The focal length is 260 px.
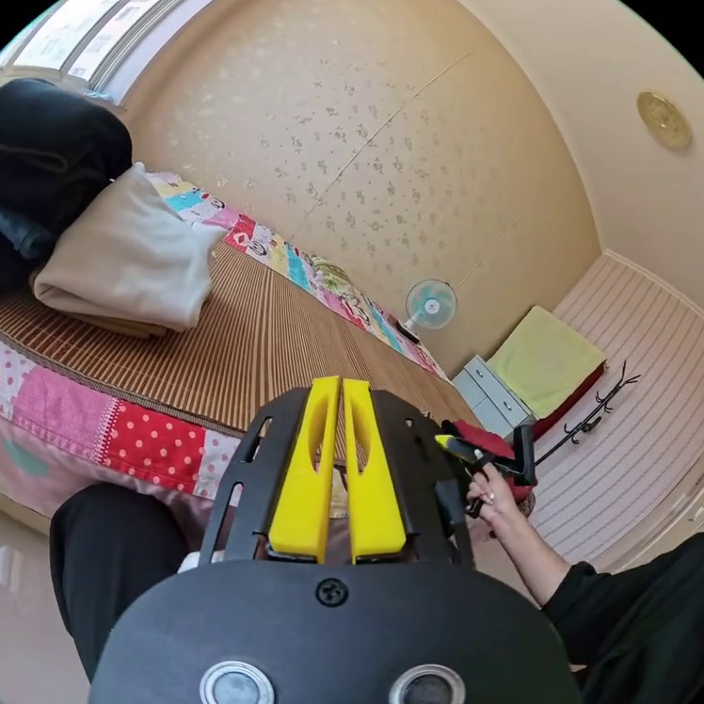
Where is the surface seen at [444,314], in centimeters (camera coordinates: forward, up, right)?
(197.0, 29.4, 70.6)

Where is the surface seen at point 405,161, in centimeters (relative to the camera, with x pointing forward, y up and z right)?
(165.4, 138.8, 38.4)

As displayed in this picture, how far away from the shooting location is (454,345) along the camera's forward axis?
261.8 cm

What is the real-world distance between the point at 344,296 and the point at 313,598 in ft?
5.383

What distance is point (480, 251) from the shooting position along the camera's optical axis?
2.138 meters

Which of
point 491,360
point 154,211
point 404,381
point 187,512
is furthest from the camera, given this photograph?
point 491,360

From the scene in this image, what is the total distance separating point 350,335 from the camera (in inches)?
44.81

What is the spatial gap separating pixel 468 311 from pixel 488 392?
83.2 cm

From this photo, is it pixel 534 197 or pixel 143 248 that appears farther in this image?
pixel 534 197

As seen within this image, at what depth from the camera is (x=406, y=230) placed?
6.354 feet

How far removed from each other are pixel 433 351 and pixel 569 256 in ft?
6.604

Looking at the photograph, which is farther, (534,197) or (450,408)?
(534,197)

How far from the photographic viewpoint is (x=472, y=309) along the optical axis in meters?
2.439

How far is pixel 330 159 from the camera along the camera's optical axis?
1574 mm

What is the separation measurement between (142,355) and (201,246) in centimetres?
21.2

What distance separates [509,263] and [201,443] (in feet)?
9.111

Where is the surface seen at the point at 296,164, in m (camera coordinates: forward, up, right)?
(1.547, 1.279, -0.363)

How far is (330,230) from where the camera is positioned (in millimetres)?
1837

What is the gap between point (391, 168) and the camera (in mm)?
1675

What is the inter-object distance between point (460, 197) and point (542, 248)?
1.137 meters

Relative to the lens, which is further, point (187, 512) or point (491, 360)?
point (491, 360)

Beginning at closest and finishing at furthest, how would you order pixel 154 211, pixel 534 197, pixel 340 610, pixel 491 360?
pixel 340 610, pixel 154 211, pixel 534 197, pixel 491 360

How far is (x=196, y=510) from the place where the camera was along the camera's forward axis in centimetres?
28.0
